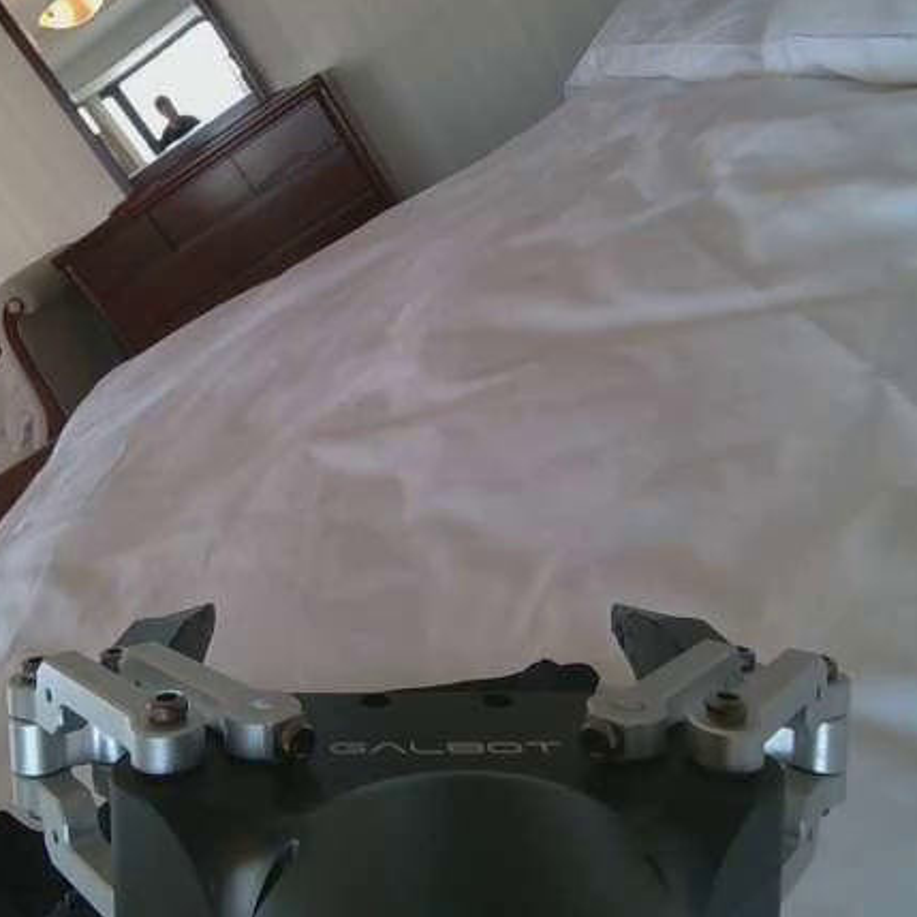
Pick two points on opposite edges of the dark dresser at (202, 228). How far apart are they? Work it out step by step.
Physical size ≈ 113.8 cm
Edge pixels: (89, 297), (358, 135)
Size in the image = √((358 - 89)² + (297 - 135)²) = 314 px
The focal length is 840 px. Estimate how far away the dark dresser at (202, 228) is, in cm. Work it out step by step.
Distance from the camera = focal length · physical size / size in the image = 840 · 113.8 / 314 = 304.4 cm
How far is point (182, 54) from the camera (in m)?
3.129
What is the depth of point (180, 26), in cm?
308.5
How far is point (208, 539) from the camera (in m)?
0.656
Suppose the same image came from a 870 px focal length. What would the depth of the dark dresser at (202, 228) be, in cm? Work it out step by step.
Distance from the camera = focal length · physical size / size in the image = 870 · 113.8 / 314 = 315.3 cm
